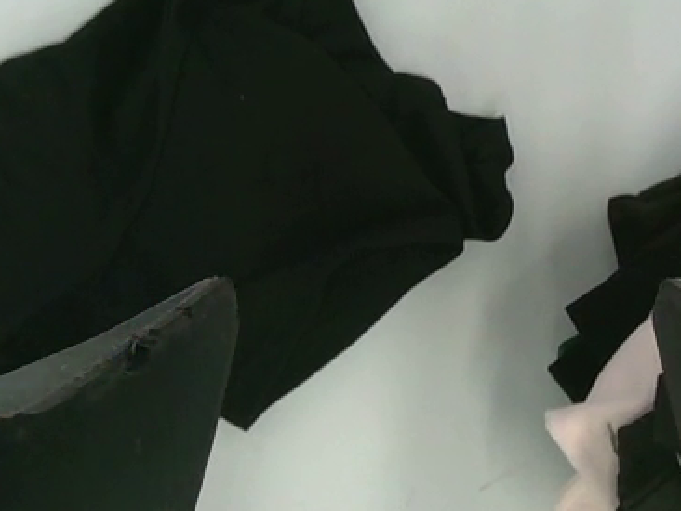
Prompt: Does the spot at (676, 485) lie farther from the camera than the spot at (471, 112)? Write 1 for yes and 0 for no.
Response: 0

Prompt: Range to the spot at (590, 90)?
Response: 42.1 centimetres.

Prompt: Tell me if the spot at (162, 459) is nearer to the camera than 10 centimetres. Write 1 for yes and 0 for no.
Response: 0

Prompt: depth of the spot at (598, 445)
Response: 28.8 centimetres.

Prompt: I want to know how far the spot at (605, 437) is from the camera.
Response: 28.7 centimetres.

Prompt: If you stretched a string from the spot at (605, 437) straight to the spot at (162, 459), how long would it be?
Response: 21.8 centimetres.

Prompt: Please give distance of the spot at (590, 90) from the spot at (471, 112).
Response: 7.7 centimetres.

